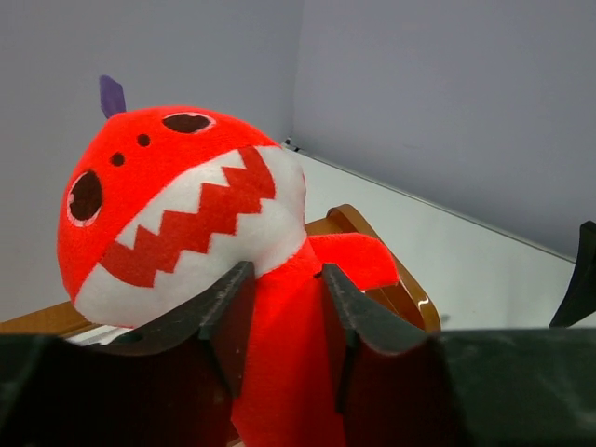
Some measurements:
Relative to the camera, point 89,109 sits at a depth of 36.1 cm.
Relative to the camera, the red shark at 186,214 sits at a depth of 12.4 cm.
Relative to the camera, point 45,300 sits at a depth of 41.1 cm.
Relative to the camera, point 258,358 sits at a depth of 12.5 cm.
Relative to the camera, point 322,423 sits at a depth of 12.1 cm.
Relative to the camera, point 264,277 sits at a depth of 13.5 cm.
